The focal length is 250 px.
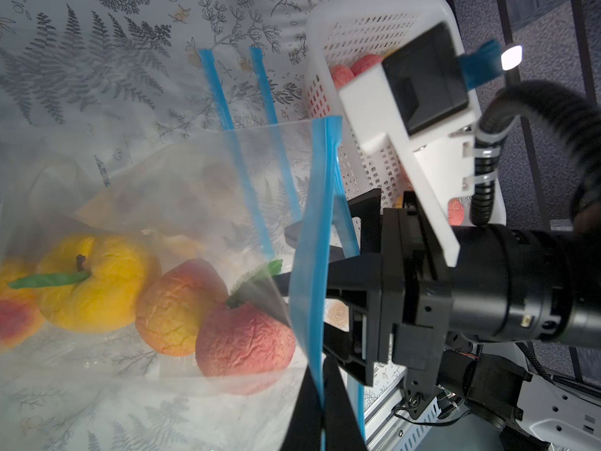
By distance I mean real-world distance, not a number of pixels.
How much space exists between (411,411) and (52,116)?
588 millimetres

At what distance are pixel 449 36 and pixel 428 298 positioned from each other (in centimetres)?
9.3

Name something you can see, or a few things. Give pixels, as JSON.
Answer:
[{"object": "zip-top bag", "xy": [172, 195]}, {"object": "reddish peach", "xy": [243, 343]}]

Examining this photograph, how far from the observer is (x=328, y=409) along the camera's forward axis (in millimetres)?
70

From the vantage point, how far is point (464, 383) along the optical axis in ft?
1.27

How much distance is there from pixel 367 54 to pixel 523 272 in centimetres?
33.7

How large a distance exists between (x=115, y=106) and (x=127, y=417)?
286 millimetres

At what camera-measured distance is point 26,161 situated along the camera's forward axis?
0.24 meters

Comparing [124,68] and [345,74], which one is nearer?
[124,68]

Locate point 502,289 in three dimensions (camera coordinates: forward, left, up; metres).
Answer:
(0.113, -0.096, -0.028)

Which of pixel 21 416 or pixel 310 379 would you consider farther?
pixel 21 416

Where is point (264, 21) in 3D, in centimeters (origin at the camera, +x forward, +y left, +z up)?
(33.4, 4.6, 25.1)

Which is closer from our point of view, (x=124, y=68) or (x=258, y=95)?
(x=124, y=68)

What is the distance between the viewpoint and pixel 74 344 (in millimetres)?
245

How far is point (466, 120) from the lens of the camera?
0.292 ft

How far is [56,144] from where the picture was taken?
245mm

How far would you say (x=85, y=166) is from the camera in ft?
0.83

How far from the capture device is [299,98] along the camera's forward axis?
0.35 m
